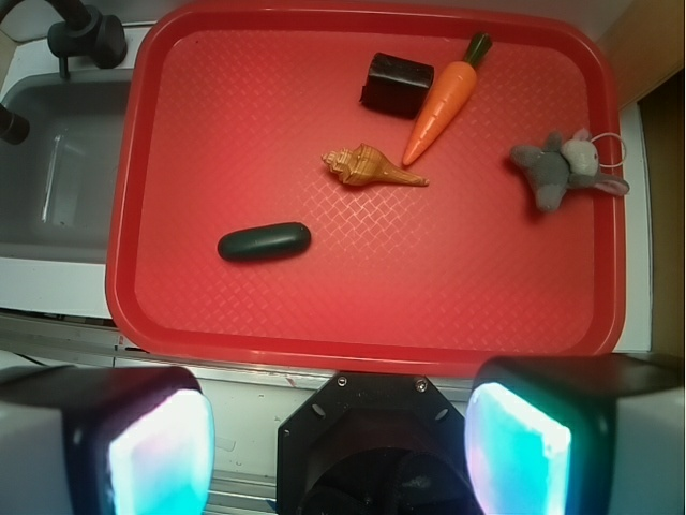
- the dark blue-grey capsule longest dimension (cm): 7.6
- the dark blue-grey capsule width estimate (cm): 2.7
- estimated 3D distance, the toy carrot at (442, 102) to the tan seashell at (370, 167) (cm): 8.1
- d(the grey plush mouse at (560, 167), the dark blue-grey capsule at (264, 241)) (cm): 24.0
